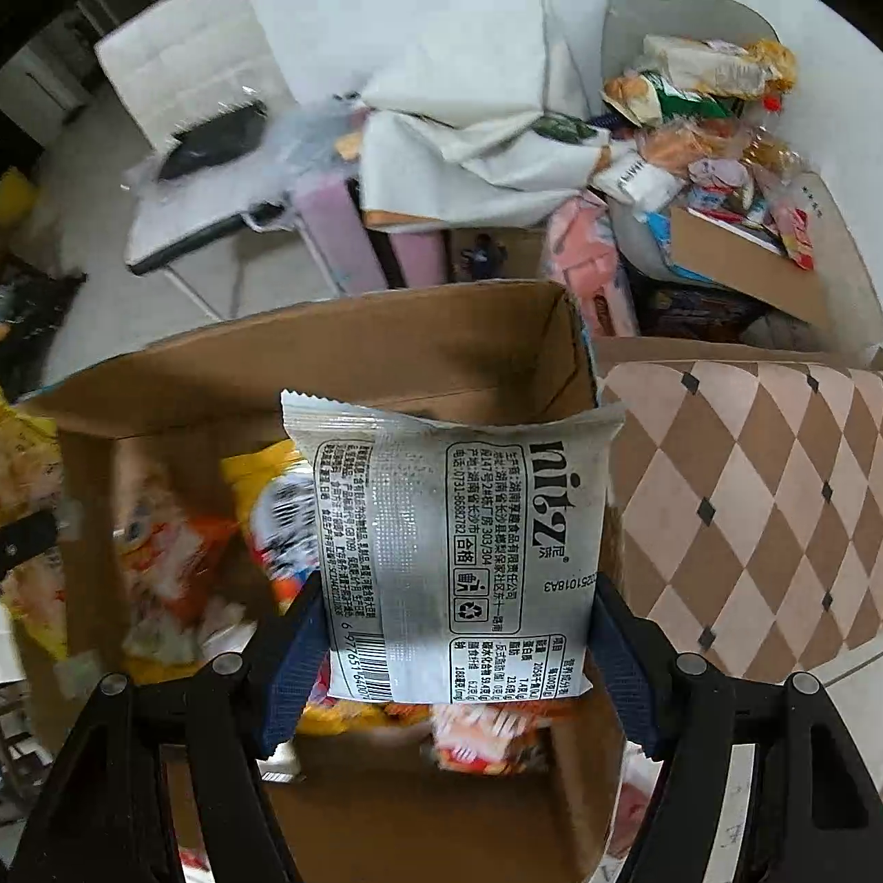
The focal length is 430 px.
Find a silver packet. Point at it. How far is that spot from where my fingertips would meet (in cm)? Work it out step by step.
Where the fingertips would meet: pixel (459, 584), depth ≈ 12.9 cm
Silver packet: pixel (453, 543), depth ≈ 9.6 cm
Forward = object depth − fingertip depth = 9.6 − 12.9 = -3.3 cm
Right of the fingertips ≈ -0.2 cm
Down from the fingertips ≈ -1.9 cm
Total distance = √(forward² + right² + down²) = √((-3.3)² + (-0.2)² + (-1.9)²) = 3.8 cm
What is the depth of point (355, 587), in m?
0.10
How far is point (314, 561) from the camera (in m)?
0.18
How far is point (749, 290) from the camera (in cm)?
48.9
